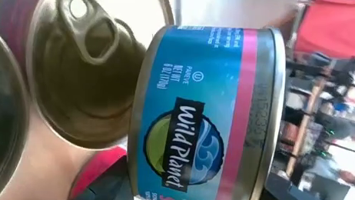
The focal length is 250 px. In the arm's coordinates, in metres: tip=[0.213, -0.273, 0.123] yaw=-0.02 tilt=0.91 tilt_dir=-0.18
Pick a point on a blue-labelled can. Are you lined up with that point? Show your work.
Blue-labelled can: pixel (206, 123)
Where the gripper would land, going straight down: (115, 135)
Offset right in the picture ~ -0.013 m (measured parallel to the ground, though from here the point appears right of the landing spot)
Offset up in the picture ~ 0.032 m
Picture right, in the arm's axes = (cos(yaw), sin(yaw)) = (cos(-0.02), sin(-0.02)) = (1.000, -0.020)
Picture up, in the arm's axes = (-sin(yaw), cos(yaw)) = (0.020, 1.000)
Move = offset right * picture right + offset up * picture up = -0.013 * (1.000, -0.020) + 0.032 * (0.020, 1.000) = (-0.012, 0.032) m
Target = tip + move = (0.213, -0.273) + (-0.012, 0.032) = (0.201, -0.241) m
Distance to move = sqrt((-0.012)**2 + 0.032**2) = 0.034 m
Lined up (within 0.02 m)? 0.034 >= 0.02, so no
